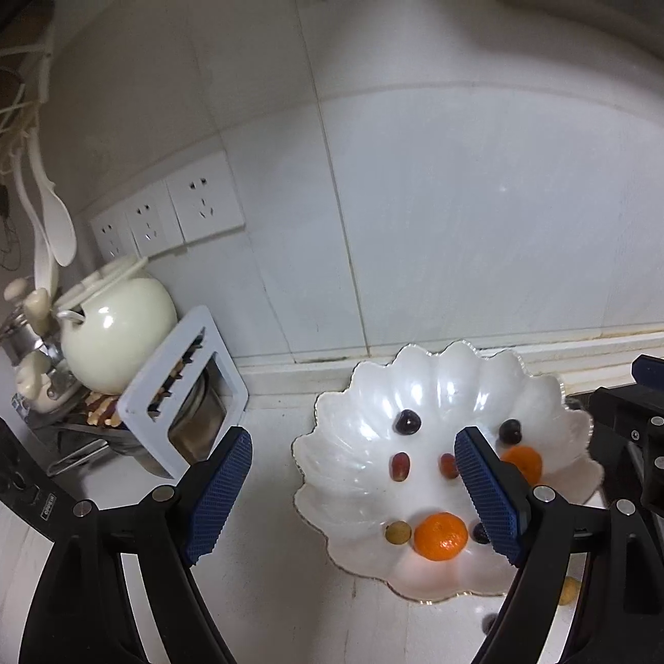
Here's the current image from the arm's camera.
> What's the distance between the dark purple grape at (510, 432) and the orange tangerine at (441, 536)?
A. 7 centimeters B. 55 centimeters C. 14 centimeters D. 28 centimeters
C. 14 centimeters
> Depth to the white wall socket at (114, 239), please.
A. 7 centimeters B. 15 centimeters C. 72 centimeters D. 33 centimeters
D. 33 centimeters
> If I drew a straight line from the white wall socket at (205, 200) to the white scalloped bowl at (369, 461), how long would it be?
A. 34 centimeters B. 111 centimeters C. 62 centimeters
A. 34 centimeters
